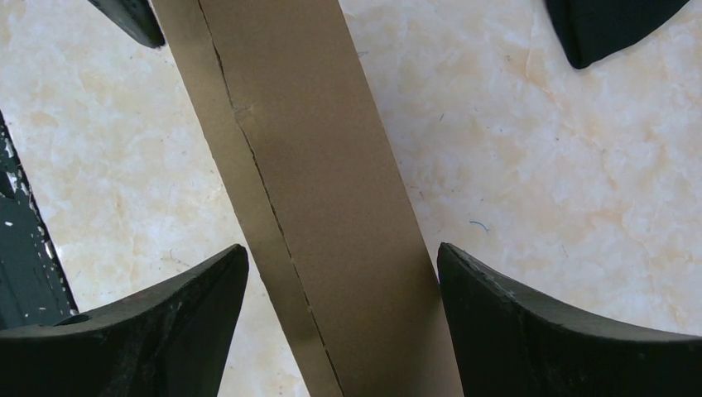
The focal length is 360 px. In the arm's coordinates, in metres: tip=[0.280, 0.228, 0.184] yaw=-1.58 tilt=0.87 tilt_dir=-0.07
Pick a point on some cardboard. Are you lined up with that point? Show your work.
Cardboard: at (264, 53)
Spot straight below the gripper: (341, 250)
Gap right in the image ≈ -0.026 m
Gap up in the image ≈ 0.065 m
Image right, in the arm's axes = (cos(yaw), sin(yaw)) = (cos(-1.58), sin(-1.58)) = (-0.009, -1.000)
Image up, in the arm's axes = (-sin(yaw), cos(yaw)) = (1.000, -0.009)
Move = gap right × image right + gap up × image up = -0.026 × (-0.009, -1.000) + 0.065 × (1.000, -0.009) = (0.065, 0.025) m
New position = tip + move = (0.280, 0.228) + (0.065, 0.025) = (0.345, 0.253) m
Distance to move = √(0.065² + 0.025²) = 0.070 m
Lined up (within 0.02 m)? 0.070 ≥ 0.02, so no
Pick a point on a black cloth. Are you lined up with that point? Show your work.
Black cloth: at (600, 26)
Spot straight below the gripper: (341, 250)
Gap right in the image ≈ 0.240 m
Gap up in the image ≈ 0.178 m
Image right, in the arm's axes = (cos(yaw), sin(yaw)) = (cos(-1.58), sin(-1.58)) = (-0.009, -1.000)
Image up, in the arm's axes = (-sin(yaw), cos(yaw)) = (1.000, -0.009)
Move = gap right × image right + gap up × image up = 0.240 × (-0.009, -1.000) + 0.178 × (1.000, -0.009) = (0.176, -0.242) m
New position = tip + move = (0.280, 0.228) + (0.176, -0.242) = (0.456, -0.014) m
Distance to move = √(0.176² + (-0.242)²) = 0.299 m
Lined up (within 0.02 m)? 0.299 ≥ 0.02, so no
